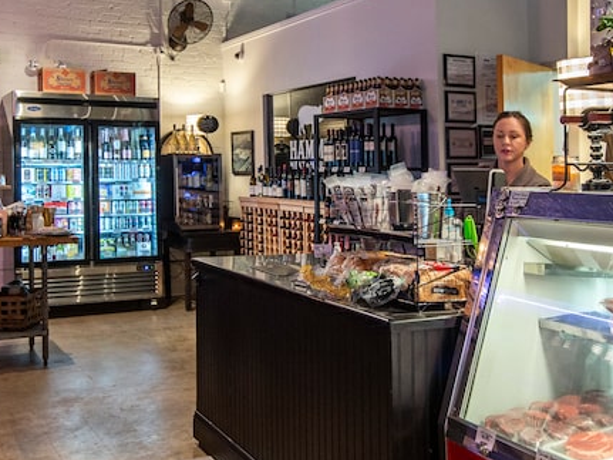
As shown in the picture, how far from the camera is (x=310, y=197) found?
8.31 metres

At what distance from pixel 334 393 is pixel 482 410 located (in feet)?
2.72

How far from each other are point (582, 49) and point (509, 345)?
2385mm

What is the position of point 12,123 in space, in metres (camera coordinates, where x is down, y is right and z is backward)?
(-1.22, -3.36, -9.39)

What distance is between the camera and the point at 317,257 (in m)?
4.13

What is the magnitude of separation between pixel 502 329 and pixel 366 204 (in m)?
1.70

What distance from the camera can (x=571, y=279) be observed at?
99.1 inches

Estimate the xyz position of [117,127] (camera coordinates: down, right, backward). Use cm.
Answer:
(-122, -223, -963)

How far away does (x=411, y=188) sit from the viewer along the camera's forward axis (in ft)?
13.7

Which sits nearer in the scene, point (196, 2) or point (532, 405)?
point (532, 405)

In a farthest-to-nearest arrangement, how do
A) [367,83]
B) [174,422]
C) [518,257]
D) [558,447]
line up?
1. [367,83]
2. [174,422]
3. [518,257]
4. [558,447]

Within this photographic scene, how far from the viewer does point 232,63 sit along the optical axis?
1076cm

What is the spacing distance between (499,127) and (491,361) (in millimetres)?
2556

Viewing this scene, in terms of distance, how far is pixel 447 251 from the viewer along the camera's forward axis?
3100mm

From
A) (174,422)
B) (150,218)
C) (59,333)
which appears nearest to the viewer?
(174,422)

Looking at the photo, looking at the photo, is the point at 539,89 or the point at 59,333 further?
the point at 59,333

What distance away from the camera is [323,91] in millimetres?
8858

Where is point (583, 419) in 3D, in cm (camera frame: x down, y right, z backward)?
(56, 82, -231)

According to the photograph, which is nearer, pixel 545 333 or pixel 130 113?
pixel 545 333

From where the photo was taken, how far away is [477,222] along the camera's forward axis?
12.4 ft

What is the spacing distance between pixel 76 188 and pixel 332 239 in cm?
427

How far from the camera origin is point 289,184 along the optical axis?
874cm

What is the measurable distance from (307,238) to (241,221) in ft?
6.96
